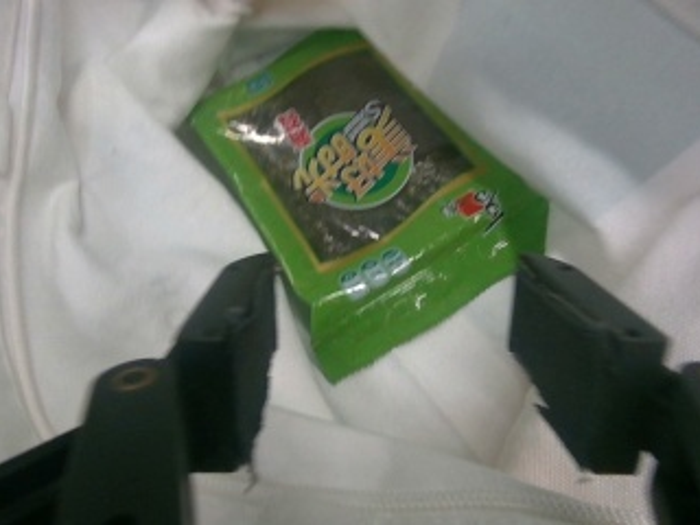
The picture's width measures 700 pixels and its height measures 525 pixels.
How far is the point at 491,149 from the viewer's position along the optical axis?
195 millimetres

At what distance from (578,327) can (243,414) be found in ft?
0.183

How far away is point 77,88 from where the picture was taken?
0.186 meters

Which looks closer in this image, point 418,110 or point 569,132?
point 569,132

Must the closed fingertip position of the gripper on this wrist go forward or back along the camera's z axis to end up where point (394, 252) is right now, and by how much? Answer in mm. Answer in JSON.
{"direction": "forward", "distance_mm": 80}

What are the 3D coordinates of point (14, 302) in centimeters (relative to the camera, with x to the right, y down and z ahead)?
(-10.2, 1.2, 14.5)

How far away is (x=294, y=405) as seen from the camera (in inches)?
6.16

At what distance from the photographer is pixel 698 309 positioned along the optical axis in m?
0.124

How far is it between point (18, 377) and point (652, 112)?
208 millimetres

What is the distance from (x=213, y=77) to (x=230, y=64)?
0.041 feet

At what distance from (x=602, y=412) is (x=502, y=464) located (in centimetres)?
11.6

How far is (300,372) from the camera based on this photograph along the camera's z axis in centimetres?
16.8

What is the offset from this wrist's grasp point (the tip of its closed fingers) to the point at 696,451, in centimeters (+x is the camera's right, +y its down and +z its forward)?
(3.2, 1.6, -5.6)

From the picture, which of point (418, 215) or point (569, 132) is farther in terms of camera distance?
point (418, 215)

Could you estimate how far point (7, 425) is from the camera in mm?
122

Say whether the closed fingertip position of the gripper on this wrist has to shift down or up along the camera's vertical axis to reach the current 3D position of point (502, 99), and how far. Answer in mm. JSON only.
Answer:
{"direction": "up", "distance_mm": 68}

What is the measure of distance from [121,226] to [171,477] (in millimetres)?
151

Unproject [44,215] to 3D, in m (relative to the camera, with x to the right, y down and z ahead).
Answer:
(-0.105, -0.016, 0.164)

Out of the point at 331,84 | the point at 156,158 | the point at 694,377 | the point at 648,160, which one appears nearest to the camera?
the point at 694,377

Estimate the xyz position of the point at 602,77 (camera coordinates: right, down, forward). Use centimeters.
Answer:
(8.4, -6.1, 15.6)

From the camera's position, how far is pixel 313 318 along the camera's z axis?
18.3cm

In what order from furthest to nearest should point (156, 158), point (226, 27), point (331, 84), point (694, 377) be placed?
point (331, 84)
point (226, 27)
point (156, 158)
point (694, 377)

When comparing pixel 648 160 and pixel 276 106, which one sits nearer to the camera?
pixel 648 160

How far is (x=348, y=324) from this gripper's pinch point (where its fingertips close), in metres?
0.077

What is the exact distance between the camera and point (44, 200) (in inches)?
6.54

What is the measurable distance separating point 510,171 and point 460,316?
65 millimetres

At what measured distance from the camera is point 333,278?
0.616 feet
